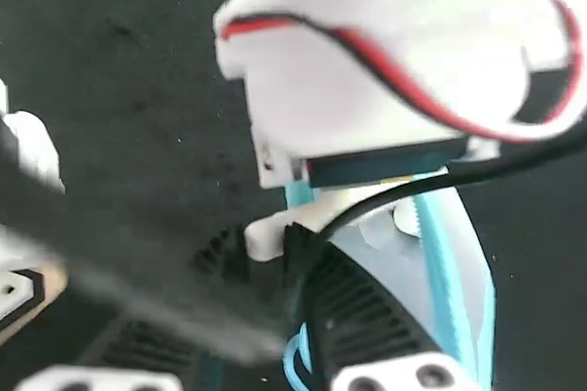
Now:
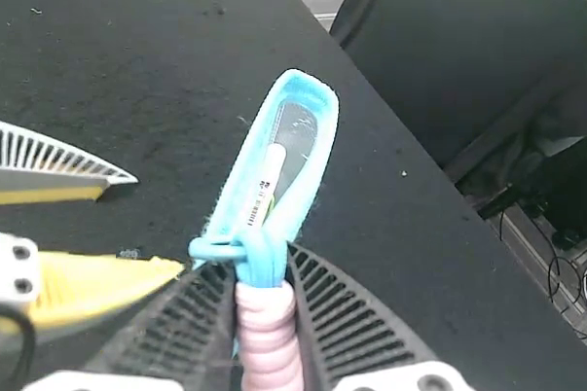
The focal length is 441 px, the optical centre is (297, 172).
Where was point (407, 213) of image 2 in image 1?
[575, 182]
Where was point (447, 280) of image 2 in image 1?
out of view
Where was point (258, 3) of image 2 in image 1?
out of view
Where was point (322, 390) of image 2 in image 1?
on the gripper
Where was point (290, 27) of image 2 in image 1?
out of view
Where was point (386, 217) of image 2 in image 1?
[551, 179]
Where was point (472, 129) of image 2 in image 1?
out of view
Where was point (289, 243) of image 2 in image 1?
moved
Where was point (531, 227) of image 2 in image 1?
out of view
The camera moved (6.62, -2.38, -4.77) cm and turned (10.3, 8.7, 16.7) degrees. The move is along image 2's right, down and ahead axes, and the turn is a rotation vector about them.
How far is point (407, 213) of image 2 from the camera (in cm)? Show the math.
Same point in image 1: (575, 182)
Lens distortion: small
Corrected for the turn = (575, 182) rotated by (-10.3, -8.7, -16.7) degrees = (494, 192)
Shift in x = 494 - 407 = 87 px
Pixels from centre = 494 - 297 = 197 px
Depth = (focal length · move right - pixels from centre · move ahead) / shift = (441 · 6.62 - 197 · (-4.77)) / 87 = (2919.42 - (-939.69)) / 87 = 3859.11 / 87 = 44.4 cm
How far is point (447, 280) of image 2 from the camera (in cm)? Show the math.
Same point in image 1: out of view, so can't triangulate
Depth by eye ≈ 42.1 cm
